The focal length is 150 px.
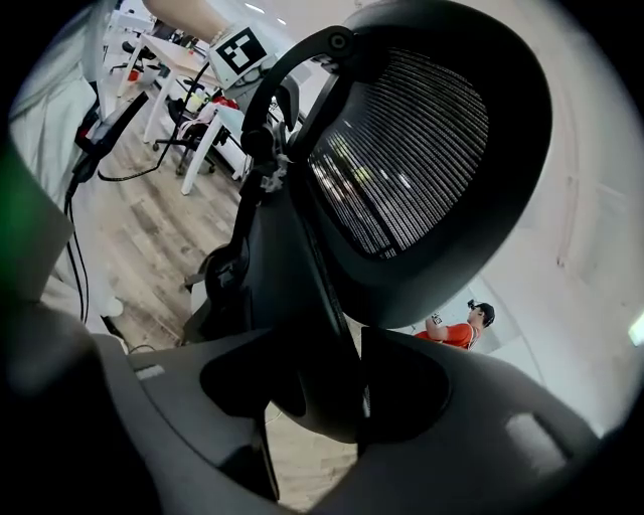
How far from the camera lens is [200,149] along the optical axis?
746 mm

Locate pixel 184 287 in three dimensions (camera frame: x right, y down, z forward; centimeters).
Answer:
(-87.0, 20.7, 75.6)

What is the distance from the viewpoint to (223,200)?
1.329 meters

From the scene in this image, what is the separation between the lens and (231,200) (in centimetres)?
142.7

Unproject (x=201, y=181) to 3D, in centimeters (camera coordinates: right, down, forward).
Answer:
(-117.2, -70.9, 116.4)

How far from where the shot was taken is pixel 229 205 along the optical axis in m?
1.378

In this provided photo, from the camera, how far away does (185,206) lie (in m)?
0.951

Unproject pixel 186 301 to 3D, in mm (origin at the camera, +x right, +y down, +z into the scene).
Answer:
(-838, 289, 732)

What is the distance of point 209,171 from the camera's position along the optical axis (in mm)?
1287

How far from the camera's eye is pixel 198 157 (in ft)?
2.571

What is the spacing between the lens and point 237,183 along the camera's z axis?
1.606 metres

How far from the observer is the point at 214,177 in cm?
132.2
